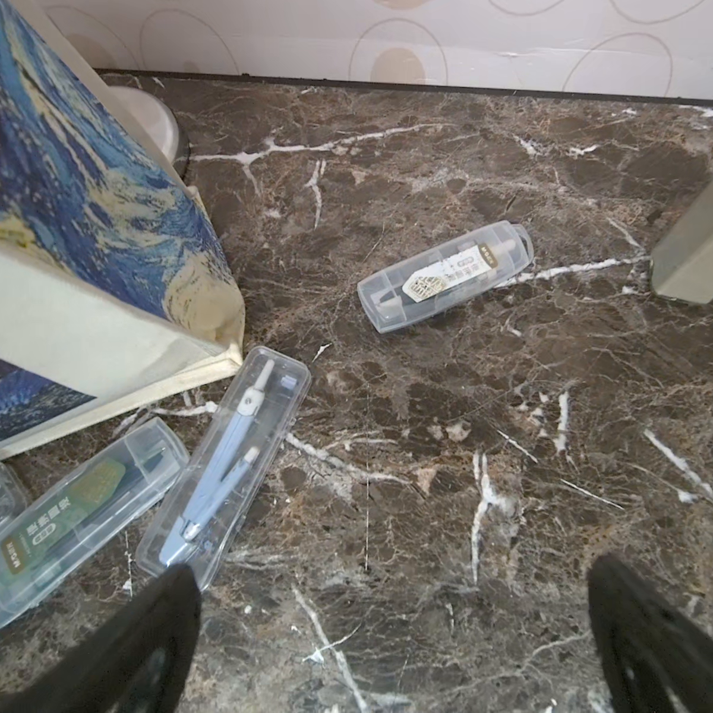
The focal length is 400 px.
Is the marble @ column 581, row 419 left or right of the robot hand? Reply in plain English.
Easy: right.

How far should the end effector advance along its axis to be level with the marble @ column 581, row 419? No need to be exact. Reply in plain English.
Approximately 16 cm.

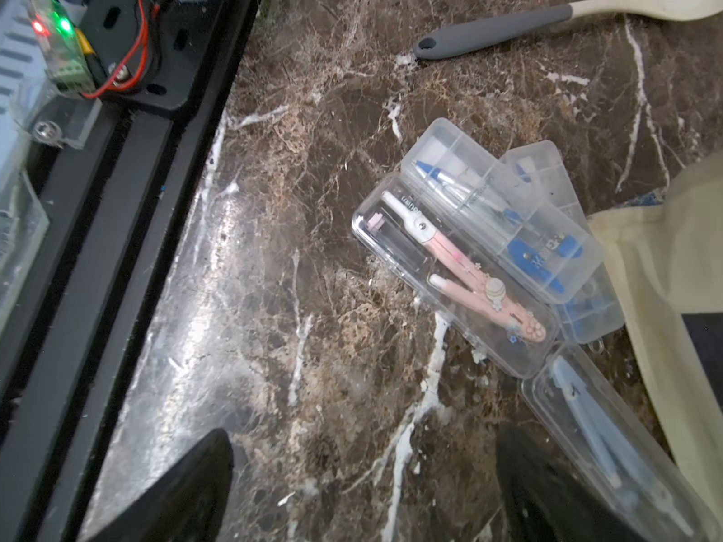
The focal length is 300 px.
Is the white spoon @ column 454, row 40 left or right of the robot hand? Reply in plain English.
Easy: right.

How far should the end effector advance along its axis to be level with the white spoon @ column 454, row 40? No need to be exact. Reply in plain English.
Approximately 21 cm.

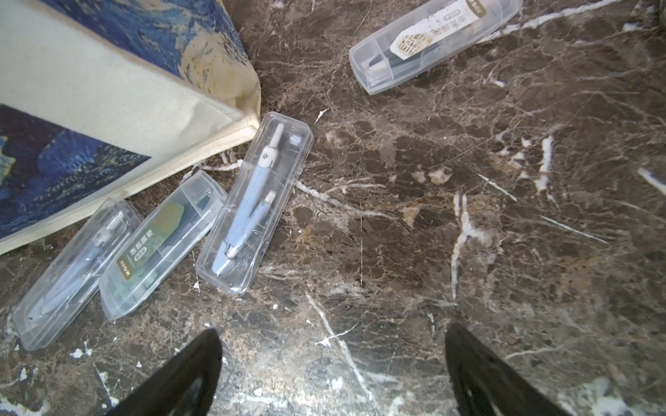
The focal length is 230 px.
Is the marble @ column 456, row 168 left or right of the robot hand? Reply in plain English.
Easy: right.

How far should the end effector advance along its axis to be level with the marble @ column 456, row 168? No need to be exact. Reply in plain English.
Approximately 11 cm.

